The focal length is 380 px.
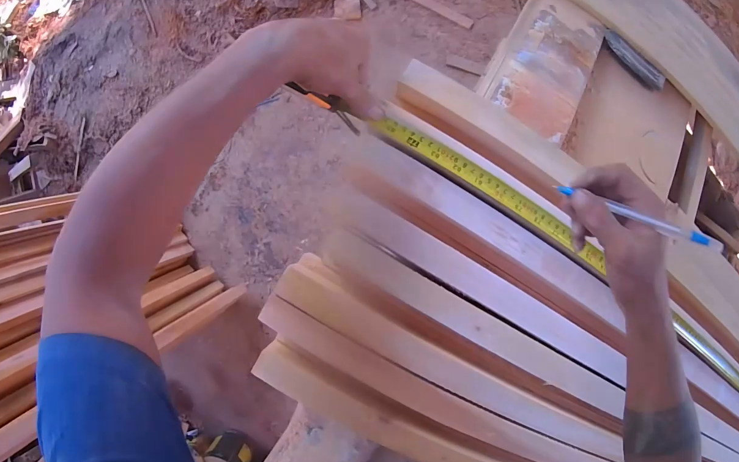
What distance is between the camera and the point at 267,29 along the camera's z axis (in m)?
0.243

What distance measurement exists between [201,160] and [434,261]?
23.8cm

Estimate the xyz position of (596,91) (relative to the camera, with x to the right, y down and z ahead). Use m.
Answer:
(0.362, -0.220, 0.489)

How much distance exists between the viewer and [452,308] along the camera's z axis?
1.213ft

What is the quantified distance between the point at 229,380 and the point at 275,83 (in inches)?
51.26

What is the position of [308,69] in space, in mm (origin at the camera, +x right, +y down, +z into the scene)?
(-48, -125, 271)

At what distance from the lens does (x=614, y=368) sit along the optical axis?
1.195 feet

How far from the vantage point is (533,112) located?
0.452m

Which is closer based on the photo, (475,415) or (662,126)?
(475,415)

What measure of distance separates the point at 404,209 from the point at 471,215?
0.219 ft

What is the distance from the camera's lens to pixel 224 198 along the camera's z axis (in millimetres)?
1269

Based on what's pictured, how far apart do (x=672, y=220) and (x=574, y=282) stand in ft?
1.137

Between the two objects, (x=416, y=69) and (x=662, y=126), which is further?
(x=662, y=126)

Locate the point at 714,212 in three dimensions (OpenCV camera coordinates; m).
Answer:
(0.983, -0.046, 0.730)

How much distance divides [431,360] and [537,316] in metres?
0.123

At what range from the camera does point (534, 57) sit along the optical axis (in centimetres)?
45.6

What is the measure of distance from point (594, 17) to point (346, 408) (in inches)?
26.43

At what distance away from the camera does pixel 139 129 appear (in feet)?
0.660

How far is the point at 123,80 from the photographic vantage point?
1125 mm

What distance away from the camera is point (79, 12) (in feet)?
3.623
